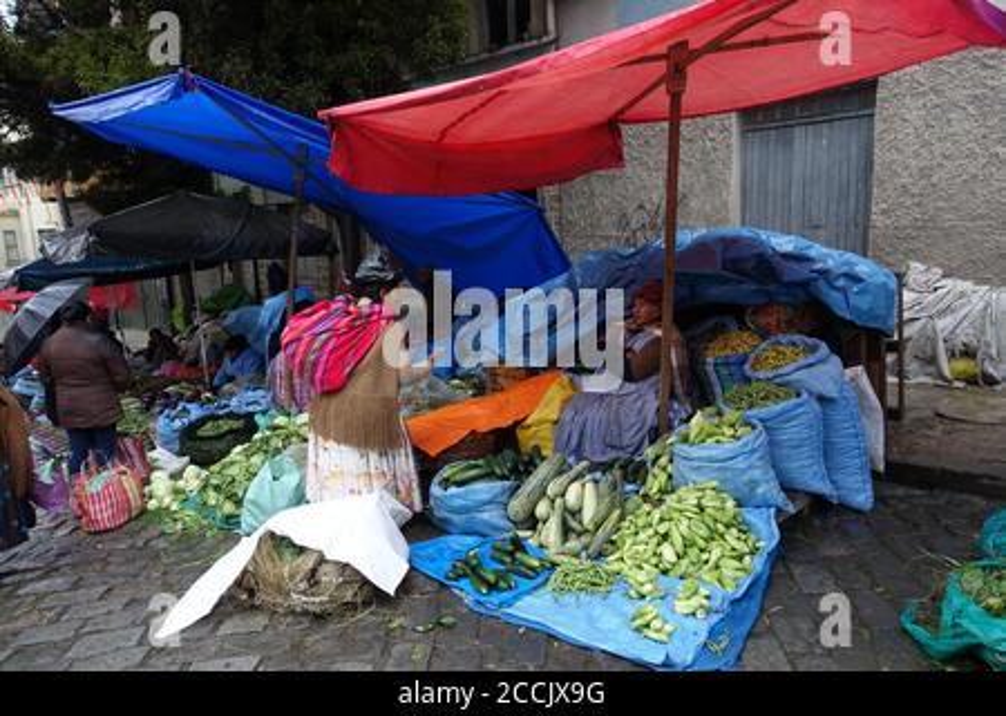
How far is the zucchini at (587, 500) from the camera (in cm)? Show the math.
Opposite edges: (591, 478), (587, 527)
Physical size ≈ 27.4 cm
Apparent size = √((591 - 587)² + (527 - 478)²) = 49 px
Focal length ≈ 710 px
Depth = focal length · physical size / apparent size = 710 · 27.4 / 49 = 397.0 cm
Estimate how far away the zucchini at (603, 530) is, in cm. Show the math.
Opposite edges: (620, 508), (589, 557)
Physical size ≈ 31.5 cm
Apparent size = √((620 - 589)² + (557 - 508)²) = 58 px
Depth = focal length · physical size / apparent size = 710 · 31.5 / 58 = 385.6 cm
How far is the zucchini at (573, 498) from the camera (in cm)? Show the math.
Opposite edges: (574, 481), (572, 512)
Physical size ≈ 17.8 cm
Apparent size = √((574 - 572)² + (512 - 481)²) = 31 px
Depth = focal length · physical size / apparent size = 710 · 17.8 / 31 = 407.7 cm
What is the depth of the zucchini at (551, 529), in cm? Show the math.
Opposite edges: (562, 500), (549, 551)
Physical size ≈ 29.4 cm
Apparent size = √((562 - 549)² + (551 - 500)²) = 53 px
Depth = focal length · physical size / apparent size = 710 · 29.4 / 53 = 393.8 cm
